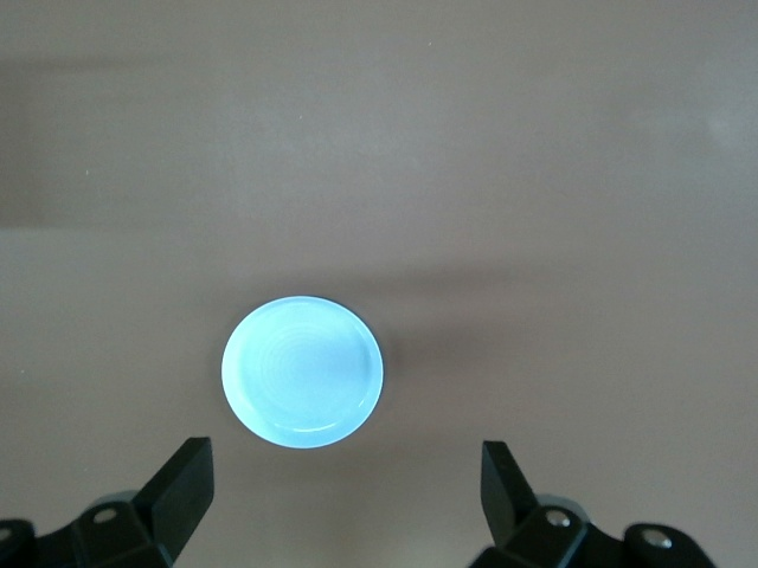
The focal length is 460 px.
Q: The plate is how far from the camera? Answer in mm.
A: I'd say 543 mm.
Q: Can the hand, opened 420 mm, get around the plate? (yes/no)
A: yes
